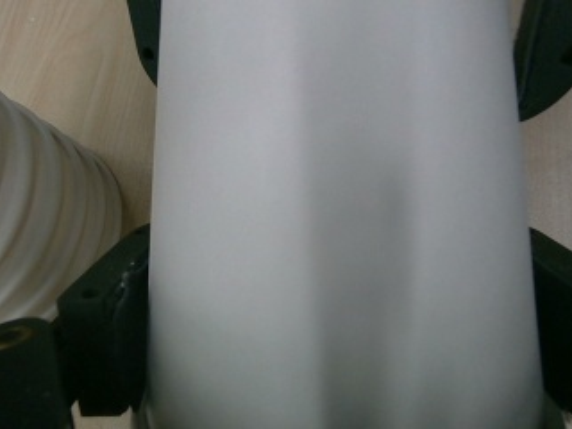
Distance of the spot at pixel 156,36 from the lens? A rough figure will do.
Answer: 3 inches
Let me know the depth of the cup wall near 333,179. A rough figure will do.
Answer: 2 inches
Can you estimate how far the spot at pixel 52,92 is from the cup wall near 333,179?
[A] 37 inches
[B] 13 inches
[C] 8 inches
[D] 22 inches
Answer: C
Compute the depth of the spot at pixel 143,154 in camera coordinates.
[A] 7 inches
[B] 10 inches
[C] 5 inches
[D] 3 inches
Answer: A
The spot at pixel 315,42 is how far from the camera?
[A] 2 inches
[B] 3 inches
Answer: A
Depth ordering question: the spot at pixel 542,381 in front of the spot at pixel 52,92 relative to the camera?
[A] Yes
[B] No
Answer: A
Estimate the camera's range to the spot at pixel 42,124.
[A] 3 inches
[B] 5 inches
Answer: B
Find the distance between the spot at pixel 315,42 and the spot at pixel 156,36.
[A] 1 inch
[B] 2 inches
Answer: B
